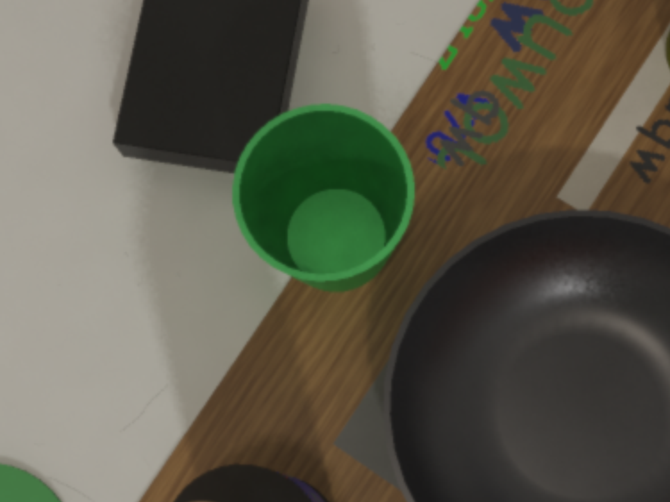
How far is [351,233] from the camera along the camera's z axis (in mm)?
655

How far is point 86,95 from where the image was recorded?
26.92 inches

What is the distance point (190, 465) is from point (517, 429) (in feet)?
0.51

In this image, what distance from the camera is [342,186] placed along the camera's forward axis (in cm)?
65.6

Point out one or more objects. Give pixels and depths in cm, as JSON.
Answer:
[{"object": "bowl", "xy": [594, 415], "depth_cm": 63.2}]

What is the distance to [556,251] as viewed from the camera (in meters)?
0.63

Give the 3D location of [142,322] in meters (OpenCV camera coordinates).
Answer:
(-0.096, 0.035, 0.659)

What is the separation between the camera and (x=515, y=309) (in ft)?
2.10

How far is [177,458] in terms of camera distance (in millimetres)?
643

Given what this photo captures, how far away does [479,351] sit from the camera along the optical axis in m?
0.64

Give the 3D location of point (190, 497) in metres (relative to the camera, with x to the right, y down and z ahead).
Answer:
(-0.052, 0.089, 0.485)

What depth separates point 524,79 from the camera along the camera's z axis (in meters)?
0.67
